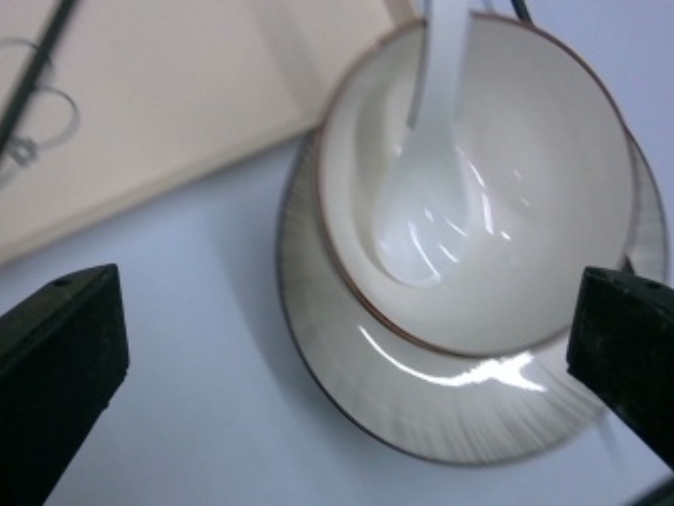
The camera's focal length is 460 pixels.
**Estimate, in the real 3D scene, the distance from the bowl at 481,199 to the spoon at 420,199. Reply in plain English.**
The 3D distance between the bowl at 481,199 and the spoon at 420,199 comes to 3.6 centimeters.

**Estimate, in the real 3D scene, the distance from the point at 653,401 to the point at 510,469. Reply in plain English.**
The 3D distance between the point at 653,401 and the point at 510,469 comes to 18.3 centimeters.

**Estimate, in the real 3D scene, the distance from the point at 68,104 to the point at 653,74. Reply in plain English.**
The 3D distance between the point at 68,104 and the point at 653,74 comes to 29.6 centimeters.

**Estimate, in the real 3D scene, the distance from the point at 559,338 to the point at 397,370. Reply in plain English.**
The 3D distance between the point at 559,338 and the point at 397,370 comes to 7.6 centimeters.

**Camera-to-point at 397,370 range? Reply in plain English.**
The z-distance from the camera to the point at 397,370 is 21.4 centimeters.

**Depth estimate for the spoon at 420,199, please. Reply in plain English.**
The range from the camera to the spoon at 420,199 is 18.9 centimeters.

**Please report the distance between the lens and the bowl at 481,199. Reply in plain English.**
The bowl at 481,199 lies at roughly 20.8 centimeters from the camera.

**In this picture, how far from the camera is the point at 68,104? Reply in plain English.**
The distance from the camera to the point at 68,104 comes out to 19.0 centimeters.

